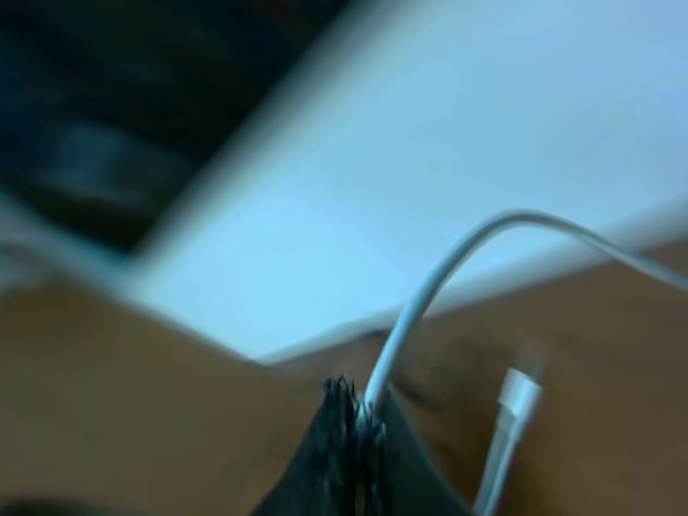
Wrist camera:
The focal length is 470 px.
Measured from the camera, the spot at pixel (271, 379) sits behind the spot at pixel (608, 215) by 67.3 centimetres.
Measured from the camera, the spot at pixel (500, 205) sits behind the spot at pixel (614, 80) by 15.0 centimetres.
Measured from the camera, the spot at pixel (529, 328) sits behind the spot at pixel (579, 78) by 21.8 centimetres.
The distance from the camera to the spot at pixel (254, 334) is 107.5 centimetres.
